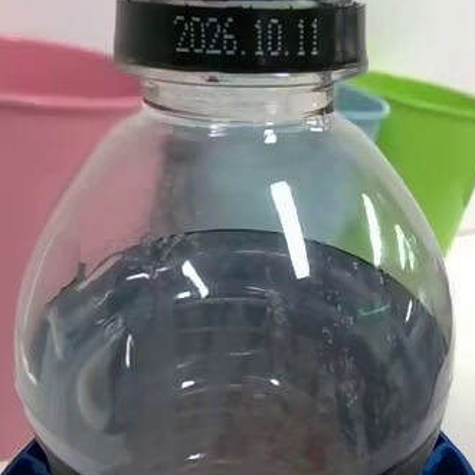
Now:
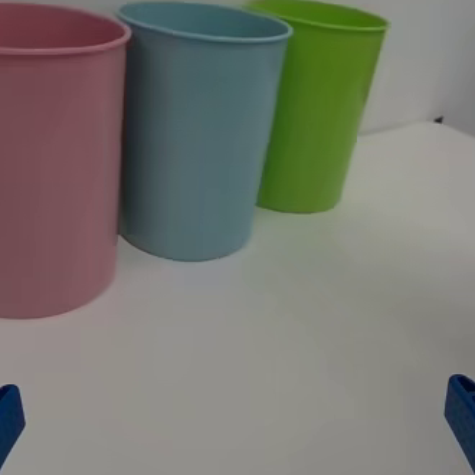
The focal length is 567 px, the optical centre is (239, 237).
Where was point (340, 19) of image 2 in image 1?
[440, 102]
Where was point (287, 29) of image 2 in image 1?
[382, 108]
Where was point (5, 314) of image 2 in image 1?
out of view
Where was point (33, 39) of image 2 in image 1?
[56, 89]
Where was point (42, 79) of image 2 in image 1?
[32, 140]
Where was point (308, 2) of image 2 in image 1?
[402, 78]
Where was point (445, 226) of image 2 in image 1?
out of view
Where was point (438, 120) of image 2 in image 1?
out of view
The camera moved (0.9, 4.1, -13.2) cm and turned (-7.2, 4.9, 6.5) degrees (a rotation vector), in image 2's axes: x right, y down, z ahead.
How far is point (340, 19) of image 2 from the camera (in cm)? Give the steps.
In image 1: (440, 102)
Lens distortion: small
With the camera's turn undone = (440, 102) rotated by (7.2, -4.9, -6.5) degrees = (373, 9)
Disparity in x = 373 - 340 = 33 px
Pixels from centre = 373 - 239 = 134 px
Depth = (focal length × move right - pixels from centre × move ahead) / disparity = (567 × 0.9 - 134 × (-13.2)) / 33 = (510.3 - (-1768.8)) / 33 = 2279.1 / 33 = 69.1 cm
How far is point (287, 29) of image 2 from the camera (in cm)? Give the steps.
In image 1: (382, 108)
Lens distortion: small
With the camera's turn undone = (382, 108) rotated by (7.2, -4.9, -6.5) degrees = (316, 20)
Disparity in x = 316 - 287 = 29 px
Pixels from centre = 316 - 239 = 77 px
Depth = (focal length × move right - pixels from centre × move ahead) / disparity = (567 × 0.9 - 77 × (-13.2)) / 29 = (510.3 - (-1016.4)) / 29 = 1526.7 / 29 = 52.6 cm
